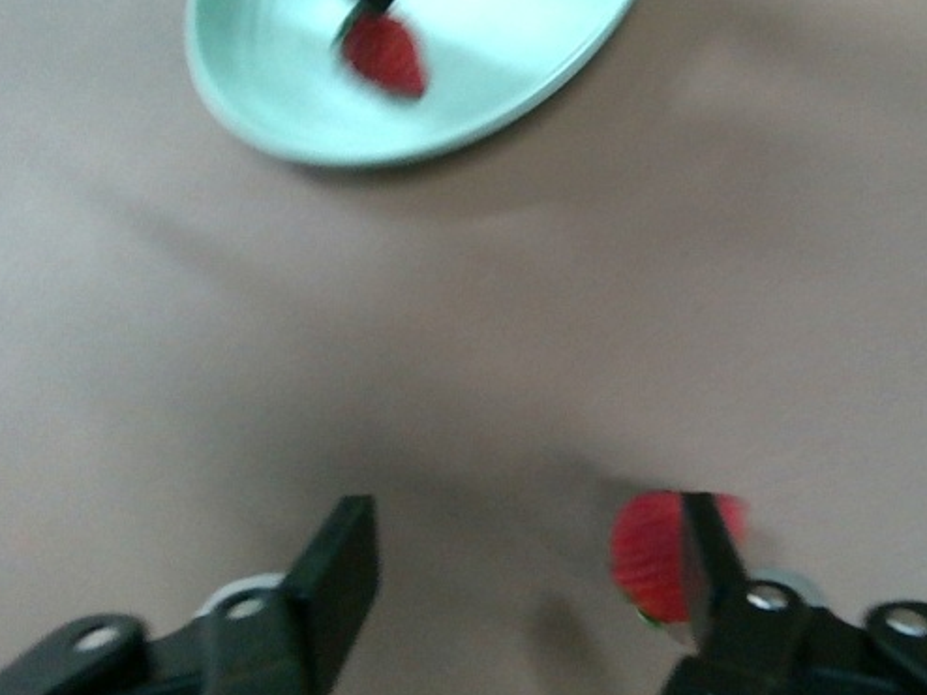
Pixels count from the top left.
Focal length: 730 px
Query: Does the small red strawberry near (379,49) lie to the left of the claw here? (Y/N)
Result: Y
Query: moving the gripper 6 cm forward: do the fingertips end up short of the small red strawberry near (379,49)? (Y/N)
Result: Y
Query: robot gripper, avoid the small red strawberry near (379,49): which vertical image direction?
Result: Down
